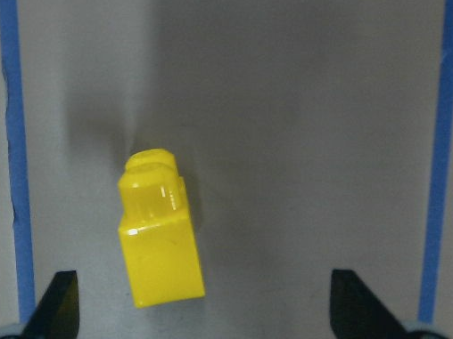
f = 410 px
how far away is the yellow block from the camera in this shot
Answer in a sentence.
It's about 17.6 cm away.
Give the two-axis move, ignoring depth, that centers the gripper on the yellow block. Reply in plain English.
2.1 cm to the left and 1.3 cm up in the gripper's own frame.
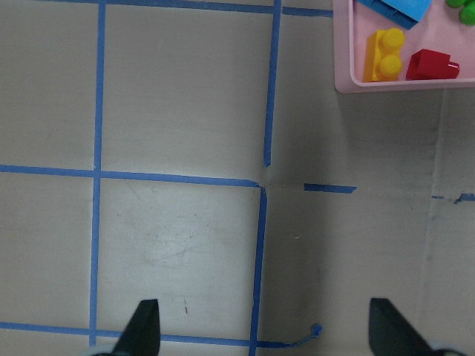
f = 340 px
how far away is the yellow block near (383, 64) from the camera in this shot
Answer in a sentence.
It's about 42.0 cm away.
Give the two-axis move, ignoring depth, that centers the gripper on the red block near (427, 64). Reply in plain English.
22.8 cm to the right and 17.2 cm up in the gripper's own frame.
